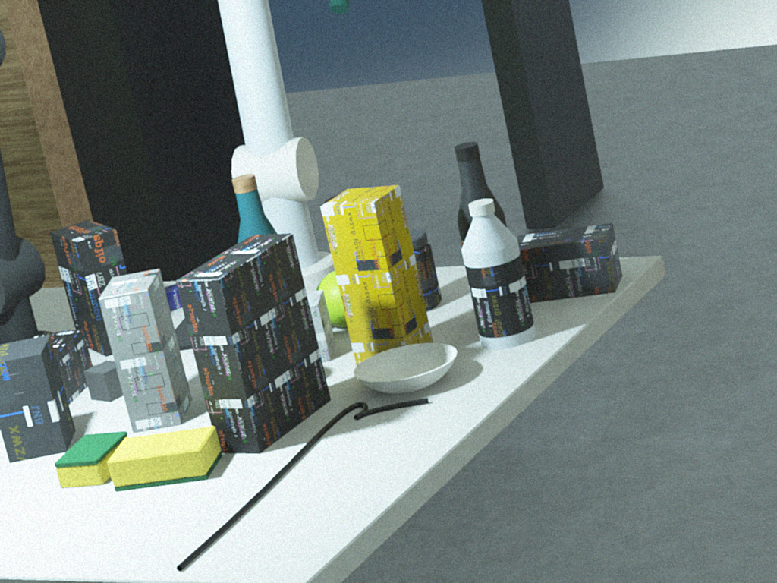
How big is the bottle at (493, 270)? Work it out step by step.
Real size: about 18.3 cm
Edges: (480, 199), (509, 347)
Size in the image = sqrt((509 - 480)^2 + (347 - 199)^2) = 151 px
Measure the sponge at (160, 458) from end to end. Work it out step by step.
Real size: about 12.6 cm
Edges: (109, 466), (219, 451)
Size in the image = sqrt((219 - 109)^2 + (466 - 451)^2) = 111 px
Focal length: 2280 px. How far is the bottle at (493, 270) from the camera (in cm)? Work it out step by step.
Depth = focal length * real size / size in the image = 2280 * 18.3 / 151 = 276.3 cm
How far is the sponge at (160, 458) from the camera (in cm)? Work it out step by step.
Depth = focal length * real size / size in the image = 2280 * 12.6 / 111 = 258.8 cm
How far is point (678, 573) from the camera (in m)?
3.647
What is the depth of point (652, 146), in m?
6.326
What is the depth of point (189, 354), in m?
3.015
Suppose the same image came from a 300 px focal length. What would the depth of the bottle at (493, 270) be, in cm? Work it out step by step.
Depth = focal length * real size / size in the image = 300 * 18.3 / 151 = 36.4 cm
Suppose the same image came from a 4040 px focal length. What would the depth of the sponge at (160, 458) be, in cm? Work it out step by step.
Depth = focal length * real size / size in the image = 4040 * 12.6 / 111 = 458.6 cm
